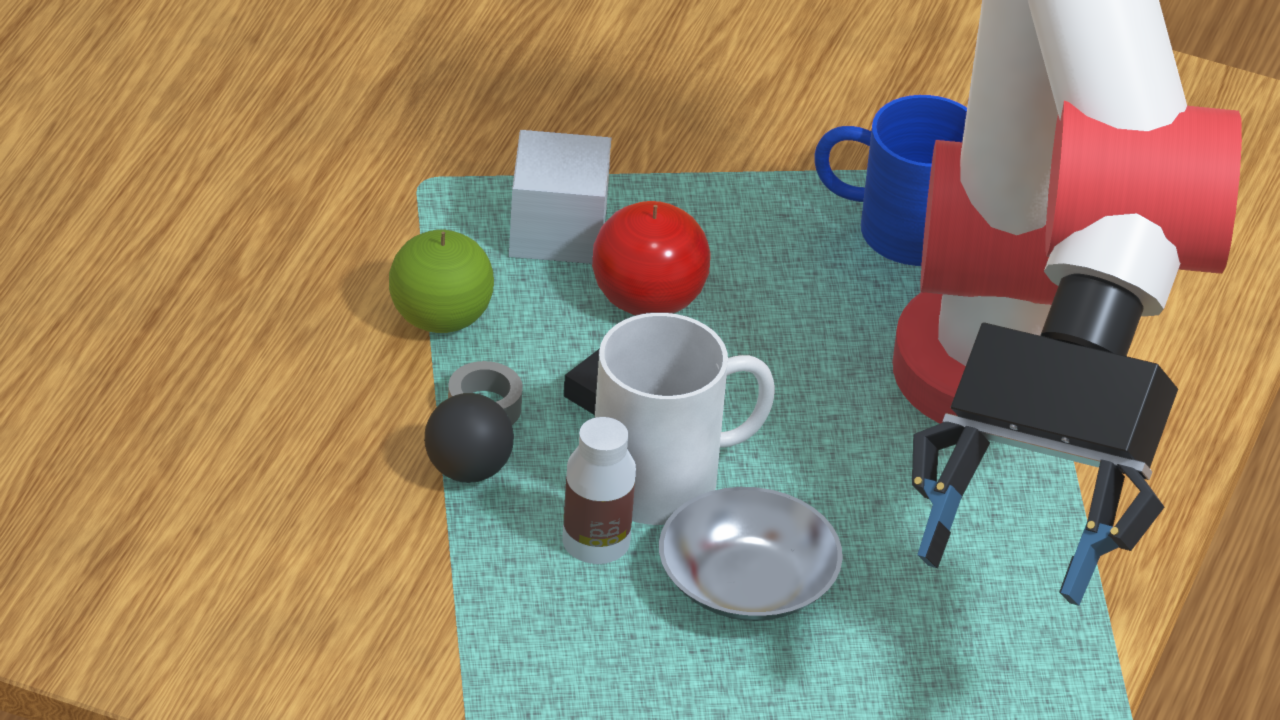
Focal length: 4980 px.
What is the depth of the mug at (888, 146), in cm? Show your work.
True span: about 9.5 cm
Endpoints: (861, 230), (904, 97)
Apparent span = sqrt((904 - 861)^2 + (230 - 97)^2) = 140 px
Distance from the camera = focal length * true span / apparent span = 4980 * 9.5 / 140 = 337.9 cm
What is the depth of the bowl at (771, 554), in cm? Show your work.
True span: about 11.3 cm
Endpoints: (660, 554), (841, 554)
Apparent span = 841 - 660 = 181 px
Distance from the camera = focal length * true span / apparent span = 4980 * 11.3 / 181 = 310.9 cm
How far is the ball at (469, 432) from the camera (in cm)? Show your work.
True span: about 5.6 cm
Endpoints: (469, 393), (469, 482)
Apparent span = 482 - 393 = 89 px
Distance from the camera = focal length * true span / apparent span = 4980 * 5.6 / 89 = 313.3 cm
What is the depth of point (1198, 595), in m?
4.290
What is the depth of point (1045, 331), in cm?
293.4
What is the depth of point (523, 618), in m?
3.075
